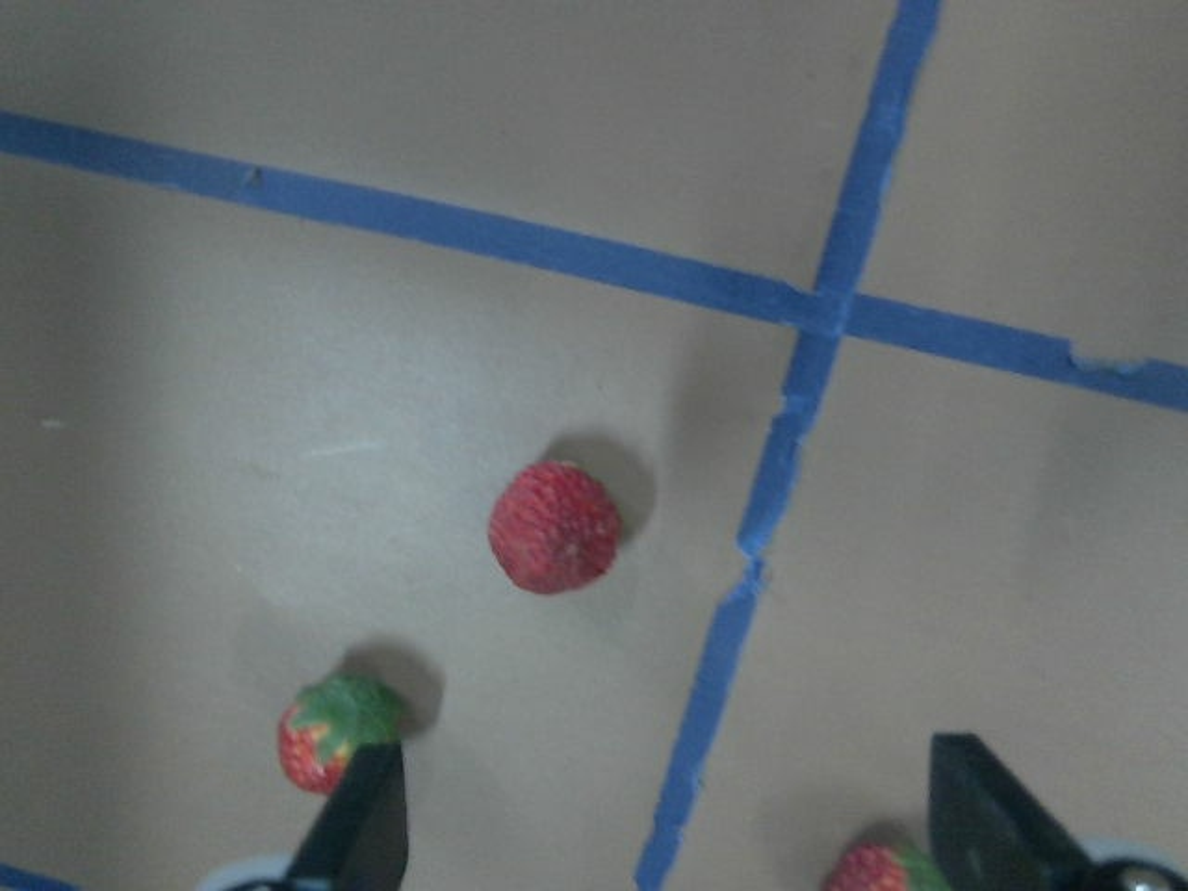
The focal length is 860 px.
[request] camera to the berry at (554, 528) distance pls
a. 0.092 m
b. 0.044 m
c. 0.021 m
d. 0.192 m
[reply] d
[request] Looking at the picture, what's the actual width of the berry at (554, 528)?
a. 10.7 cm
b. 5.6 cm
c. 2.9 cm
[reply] c
